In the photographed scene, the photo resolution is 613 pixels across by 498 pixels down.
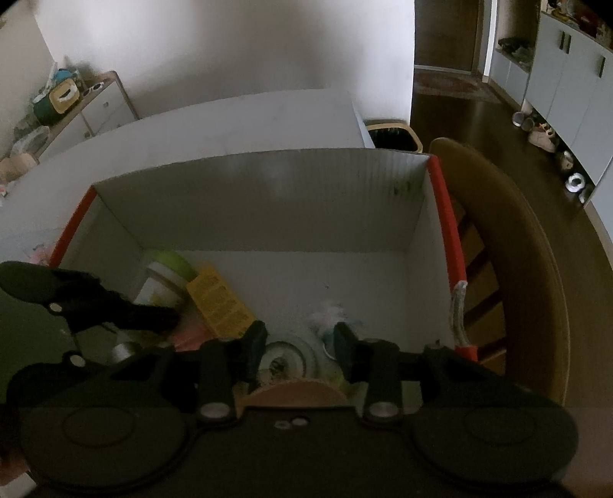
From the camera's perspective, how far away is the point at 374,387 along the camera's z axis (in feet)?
0.221

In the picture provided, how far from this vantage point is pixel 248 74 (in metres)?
0.959

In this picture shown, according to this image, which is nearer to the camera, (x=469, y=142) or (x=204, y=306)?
(x=204, y=306)

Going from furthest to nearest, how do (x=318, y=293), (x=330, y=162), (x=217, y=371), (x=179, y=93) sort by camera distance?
1. (x=179, y=93)
2. (x=318, y=293)
3. (x=330, y=162)
4. (x=217, y=371)

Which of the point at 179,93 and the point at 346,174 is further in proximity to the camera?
the point at 179,93

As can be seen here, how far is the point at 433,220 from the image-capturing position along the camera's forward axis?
0.142 meters

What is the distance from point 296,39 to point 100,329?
109.5 cm

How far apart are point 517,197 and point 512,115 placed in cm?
227.2

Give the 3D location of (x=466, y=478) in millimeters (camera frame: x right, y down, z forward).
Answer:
(29, 38, 32)

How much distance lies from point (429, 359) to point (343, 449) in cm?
4.8

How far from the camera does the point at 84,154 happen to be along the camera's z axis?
48.6 cm

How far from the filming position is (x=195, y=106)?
46.9 cm

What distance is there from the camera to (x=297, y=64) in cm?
92.0

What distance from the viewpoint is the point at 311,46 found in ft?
2.789

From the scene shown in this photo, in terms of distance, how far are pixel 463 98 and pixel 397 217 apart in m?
2.332

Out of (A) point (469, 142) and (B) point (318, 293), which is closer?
(B) point (318, 293)

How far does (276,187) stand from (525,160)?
6.252ft

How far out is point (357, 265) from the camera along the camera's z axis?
0.234 m

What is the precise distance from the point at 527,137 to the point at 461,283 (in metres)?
2.219

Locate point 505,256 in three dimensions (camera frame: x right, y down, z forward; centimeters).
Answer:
(19.9, -0.5, 22.5)

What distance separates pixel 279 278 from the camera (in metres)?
0.239

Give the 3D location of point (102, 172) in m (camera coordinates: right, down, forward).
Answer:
(-0.363, -0.162, 0.412)

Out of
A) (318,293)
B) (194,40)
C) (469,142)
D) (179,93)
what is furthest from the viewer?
(469,142)
